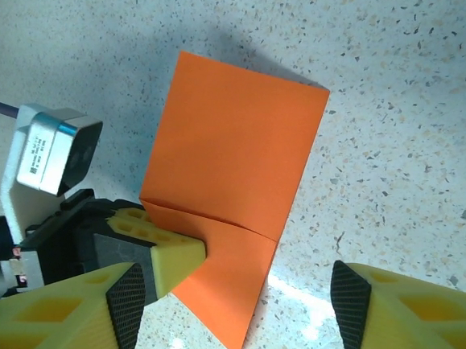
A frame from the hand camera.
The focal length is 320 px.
Question: How far is the creased orange paper sheet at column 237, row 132 in front of your fingers, counting only the direction they point in meters? Round it. Tell me briefly.
Answer: About 0.12 metres, forward only.

